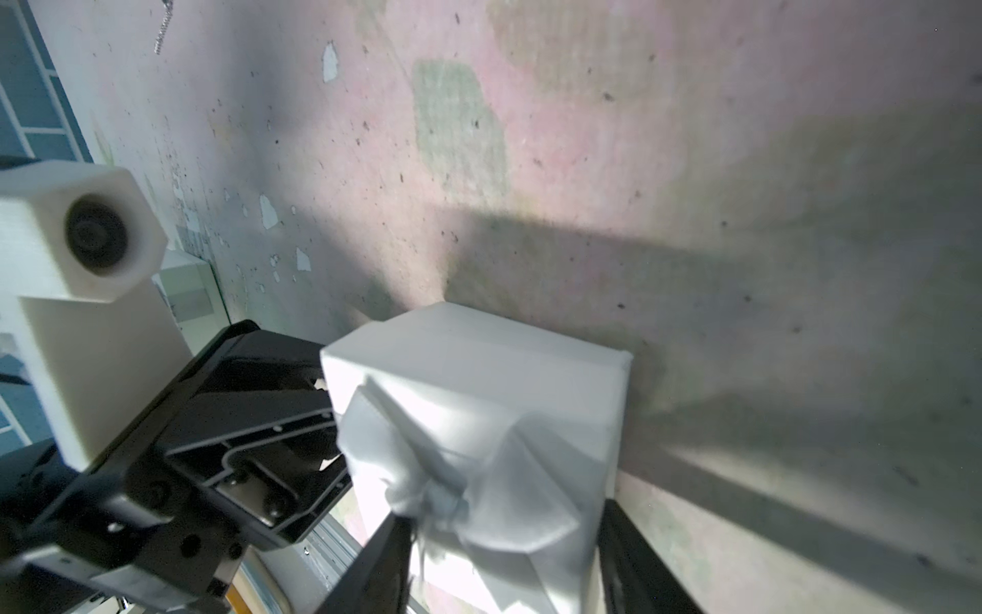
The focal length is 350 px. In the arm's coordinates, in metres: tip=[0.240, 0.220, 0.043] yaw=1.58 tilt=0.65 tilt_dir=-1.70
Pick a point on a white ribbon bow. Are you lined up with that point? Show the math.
White ribbon bow: at (519, 495)
Where the gripper would land, going straight down: (498, 515)
Offset right in the image: about 0.012 m
Offset up in the image: about 0.024 m
Image right, in the arm's axes = (cos(yaw), sin(yaw)) = (cos(1.58), sin(1.58)) = (-0.009, 1.000)
Image up, in the arm's axes = (-sin(yaw), cos(yaw)) = (-1.000, -0.009)
Move = offset right * image right + offset up * image up = 0.012 * (-0.009, 1.000) + 0.024 * (-1.000, -0.009) = (-0.024, 0.012) m
Goal = tip + move = (0.240, 0.220) + (-0.024, 0.012) = (0.216, 0.232) m
Length of the move = sqrt((-0.024)^2 + 0.012^2) = 0.027 m
Lined up (within 0.02 m)? 0.027 >= 0.02, so no
